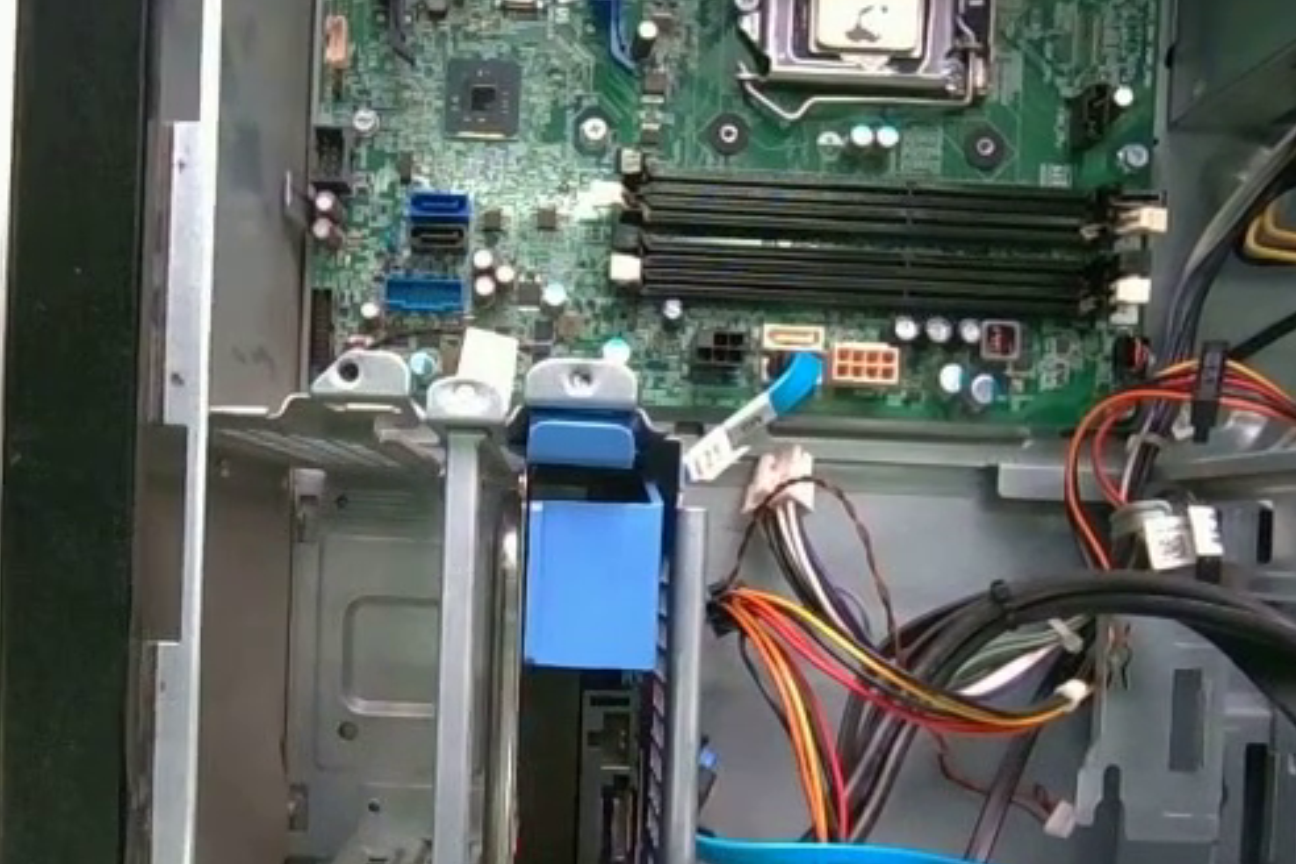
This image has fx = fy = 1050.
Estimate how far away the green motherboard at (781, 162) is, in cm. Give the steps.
True span ≈ 24.7 cm
Edge pixels: (313, 154), (1151, 170)
Span in the image = sqrt((1151 - 313)^2 + (170 - 154)^2) = 838 px
Distance = focal length * true span / span in the image = 1050 * 24.7 / 838 = 30.9 cm
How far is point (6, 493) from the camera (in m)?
0.15
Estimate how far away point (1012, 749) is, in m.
0.31
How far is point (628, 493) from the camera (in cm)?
17.4
